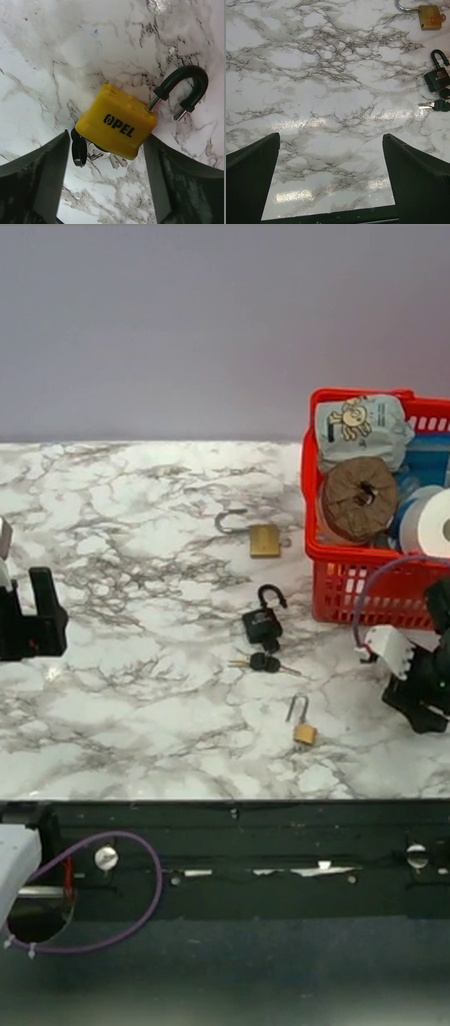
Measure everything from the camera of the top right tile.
lateral offset of the black padlock at (438, 78) from the gripper fingers?
Maybe 247 mm right.
How far away along the pointing direction is the black padlock at (438, 78) from the gripper fingertips?
Around 262 mm to go.
